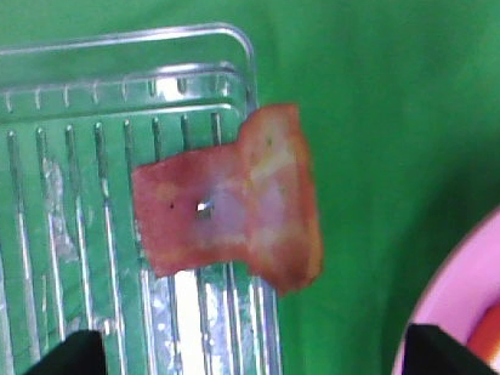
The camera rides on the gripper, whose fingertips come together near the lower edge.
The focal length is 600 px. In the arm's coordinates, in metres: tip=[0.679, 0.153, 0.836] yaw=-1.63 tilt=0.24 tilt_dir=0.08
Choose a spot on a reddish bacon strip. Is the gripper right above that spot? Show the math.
Reddish bacon strip: pixel (231, 197)
Going straight down, the gripper lands at: (254, 263)
Offset right in the image ≈ -0.009 m
Offset up in the image ≈ 0.023 m
Image right, in the arm's axes = (cos(yaw), sin(yaw)) = (cos(-1.63), sin(-1.63)) = (-0.059, -0.998)
Image up, in the arm's axes = (-sin(yaw), cos(yaw)) = (0.998, -0.059)
Move = offset right × image right + offset up × image up = -0.009 × (-0.059, -0.998) + 0.023 × (0.998, -0.059) = (0.023, 0.008) m
Goal = tip + move = (0.679, 0.153) + (0.023, 0.008) = (0.702, 0.161) m
Length of the move = √(0.023² + 0.008²) = 0.024 m
Lined up (within 0.02 m)? 0.024 ≥ 0.02, so no
